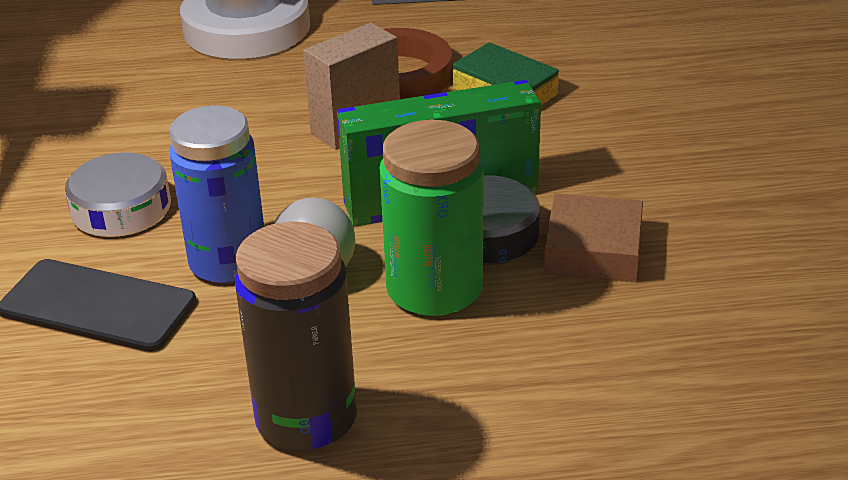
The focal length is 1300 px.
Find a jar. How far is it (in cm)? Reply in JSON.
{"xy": [432, 217], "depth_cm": 93.2}
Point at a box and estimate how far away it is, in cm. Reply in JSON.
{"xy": [349, 76], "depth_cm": 115.3}
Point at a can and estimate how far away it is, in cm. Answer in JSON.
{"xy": [118, 195], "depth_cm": 107.4}
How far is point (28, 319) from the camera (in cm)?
99.5
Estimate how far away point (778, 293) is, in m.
1.007
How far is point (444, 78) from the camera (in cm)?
126.3
